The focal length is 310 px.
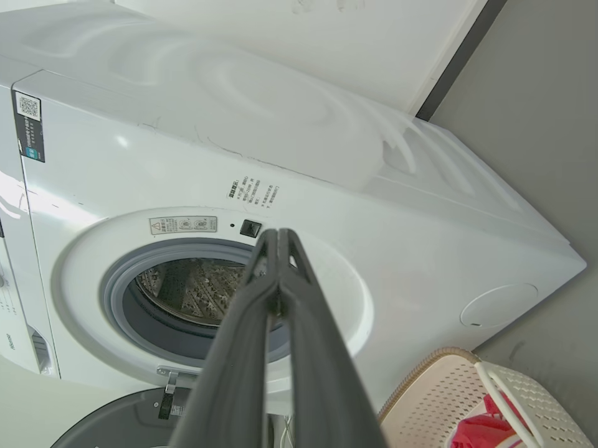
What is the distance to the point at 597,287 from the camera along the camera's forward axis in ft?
1.458

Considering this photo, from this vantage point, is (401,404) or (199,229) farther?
(401,404)

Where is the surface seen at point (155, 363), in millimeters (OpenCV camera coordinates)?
(-275, 266, 567)

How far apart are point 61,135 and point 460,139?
2.660 ft

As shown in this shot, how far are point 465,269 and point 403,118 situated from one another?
1.525 ft

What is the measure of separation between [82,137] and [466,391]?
651 millimetres

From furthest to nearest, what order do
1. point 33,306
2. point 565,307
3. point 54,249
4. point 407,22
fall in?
point 407,22 → point 565,307 → point 33,306 → point 54,249

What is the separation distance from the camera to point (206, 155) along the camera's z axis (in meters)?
0.283

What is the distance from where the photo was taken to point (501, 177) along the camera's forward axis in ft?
2.110

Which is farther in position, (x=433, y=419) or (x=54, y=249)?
(x=433, y=419)

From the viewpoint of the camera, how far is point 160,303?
0.592 m

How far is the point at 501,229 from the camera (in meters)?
0.405

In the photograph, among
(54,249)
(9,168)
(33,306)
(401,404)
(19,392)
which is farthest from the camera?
(19,392)

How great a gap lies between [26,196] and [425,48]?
2.894ft

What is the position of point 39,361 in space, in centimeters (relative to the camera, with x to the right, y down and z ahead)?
(-47.5, 25.4, 51.6)

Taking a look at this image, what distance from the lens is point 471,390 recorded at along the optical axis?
52.7cm

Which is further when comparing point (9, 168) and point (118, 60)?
point (118, 60)

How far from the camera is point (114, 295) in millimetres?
431

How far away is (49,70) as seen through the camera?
0.268m

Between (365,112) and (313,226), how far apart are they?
39.0 cm

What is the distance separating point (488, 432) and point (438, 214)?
0.308 m

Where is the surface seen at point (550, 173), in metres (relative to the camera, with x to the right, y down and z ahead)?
(0.428, -0.086, 0.547)

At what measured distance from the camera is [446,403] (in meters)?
0.549
